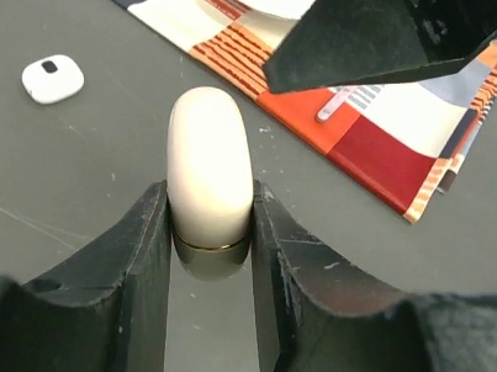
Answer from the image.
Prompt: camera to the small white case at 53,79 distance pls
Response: Along the camera's viewing axis, the small white case at 53,79 is 18 inches out.

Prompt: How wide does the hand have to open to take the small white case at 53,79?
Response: The width of the small white case at 53,79 is 2 inches.

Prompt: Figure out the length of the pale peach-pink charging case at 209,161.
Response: The object referred to as the pale peach-pink charging case at 209,161 is roughly 2 inches long.

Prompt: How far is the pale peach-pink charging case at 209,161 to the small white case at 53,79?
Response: Going straight from the pale peach-pink charging case at 209,161 to the small white case at 53,79 covers 14 inches.

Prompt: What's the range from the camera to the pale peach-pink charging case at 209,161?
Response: The camera sees the pale peach-pink charging case at 209,161 at a depth of 5 inches.

